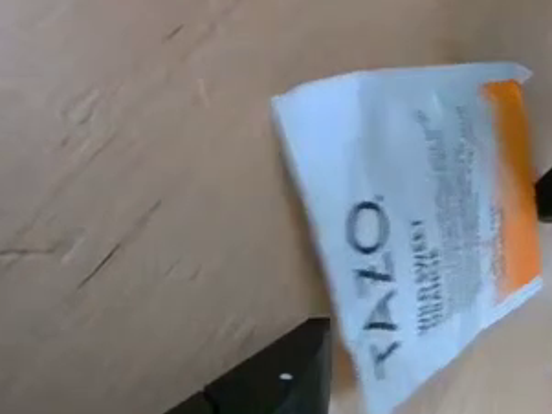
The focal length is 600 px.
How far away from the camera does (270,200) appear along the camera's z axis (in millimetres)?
107

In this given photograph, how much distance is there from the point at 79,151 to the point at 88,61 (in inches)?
0.51

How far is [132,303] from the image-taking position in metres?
0.091

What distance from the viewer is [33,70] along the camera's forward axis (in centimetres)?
8.6

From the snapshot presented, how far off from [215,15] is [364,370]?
7.1 cm

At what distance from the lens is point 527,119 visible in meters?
0.151

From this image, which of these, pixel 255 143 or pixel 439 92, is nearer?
pixel 255 143

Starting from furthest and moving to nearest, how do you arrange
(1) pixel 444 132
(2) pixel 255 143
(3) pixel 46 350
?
1. (1) pixel 444 132
2. (2) pixel 255 143
3. (3) pixel 46 350

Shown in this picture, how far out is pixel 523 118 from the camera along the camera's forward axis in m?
0.150

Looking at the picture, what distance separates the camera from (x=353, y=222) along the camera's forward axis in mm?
115

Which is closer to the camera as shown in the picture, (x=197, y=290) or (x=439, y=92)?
(x=197, y=290)

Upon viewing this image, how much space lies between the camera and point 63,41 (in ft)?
0.289

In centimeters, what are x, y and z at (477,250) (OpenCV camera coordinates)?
(4.8, 1.0, 13.5)

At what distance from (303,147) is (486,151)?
5.3 centimetres

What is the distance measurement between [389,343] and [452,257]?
2.5cm

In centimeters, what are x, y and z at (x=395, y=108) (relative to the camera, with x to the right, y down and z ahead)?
(2.5, -2.0, 12.2)

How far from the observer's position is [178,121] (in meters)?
0.097

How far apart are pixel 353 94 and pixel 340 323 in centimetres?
4.5

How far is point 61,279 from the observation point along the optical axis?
8.6cm

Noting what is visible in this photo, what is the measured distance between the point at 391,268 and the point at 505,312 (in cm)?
4.5

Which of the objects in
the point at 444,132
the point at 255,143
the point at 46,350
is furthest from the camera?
the point at 444,132

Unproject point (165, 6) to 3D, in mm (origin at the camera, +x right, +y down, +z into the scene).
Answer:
(-16, -31, 97)

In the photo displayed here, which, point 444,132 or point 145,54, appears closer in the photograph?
point 145,54
